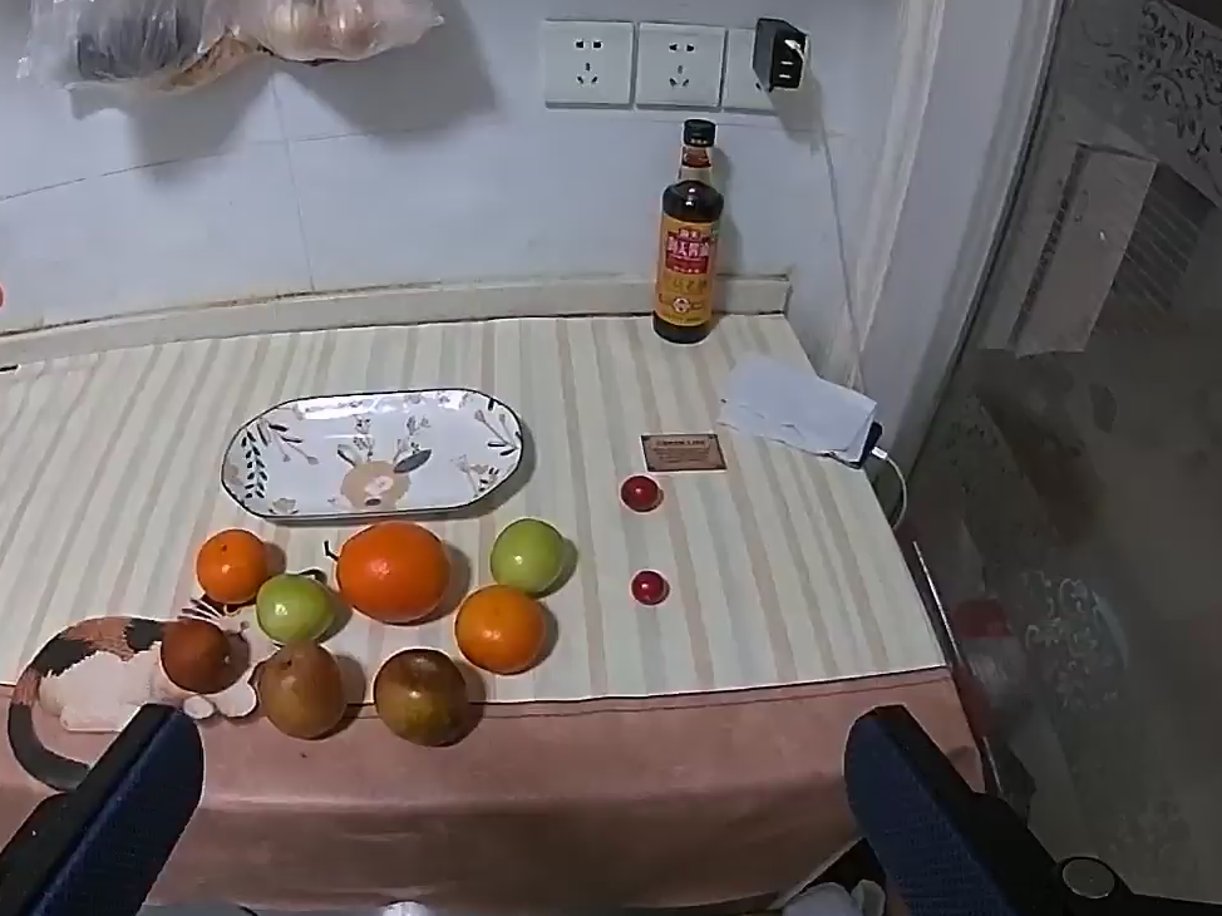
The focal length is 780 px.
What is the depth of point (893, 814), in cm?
9.4
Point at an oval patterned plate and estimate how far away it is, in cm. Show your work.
Location: (405, 448)
Opposite edges: (223, 467), (522, 444)
Apparent span = √((522 − 223)² + (467 − 444)²) = 300 px
Actual span ≈ 27.7 cm
Distance from the camera = focal length × actual span / apparent span = 780 × 27.7 / 300 = 72.0 cm
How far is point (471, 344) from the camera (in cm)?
83.9
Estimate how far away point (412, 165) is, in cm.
74.1
